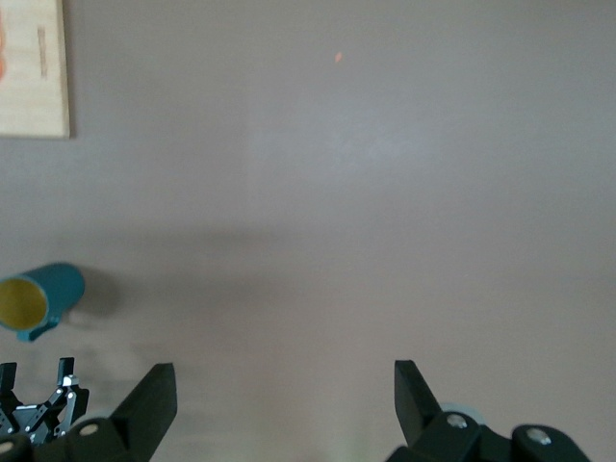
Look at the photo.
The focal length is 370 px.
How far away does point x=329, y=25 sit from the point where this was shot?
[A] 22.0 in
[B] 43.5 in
[A] 22.0 in
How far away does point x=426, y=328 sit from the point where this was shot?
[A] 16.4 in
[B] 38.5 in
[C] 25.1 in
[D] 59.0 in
[C] 25.1 in
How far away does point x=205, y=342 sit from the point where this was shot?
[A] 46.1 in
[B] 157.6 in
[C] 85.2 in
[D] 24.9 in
[D] 24.9 in
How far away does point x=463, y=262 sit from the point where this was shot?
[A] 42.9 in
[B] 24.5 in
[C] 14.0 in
[B] 24.5 in
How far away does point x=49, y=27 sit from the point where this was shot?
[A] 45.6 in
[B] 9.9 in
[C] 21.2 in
[C] 21.2 in
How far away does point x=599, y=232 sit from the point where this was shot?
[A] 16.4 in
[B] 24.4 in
[B] 24.4 in
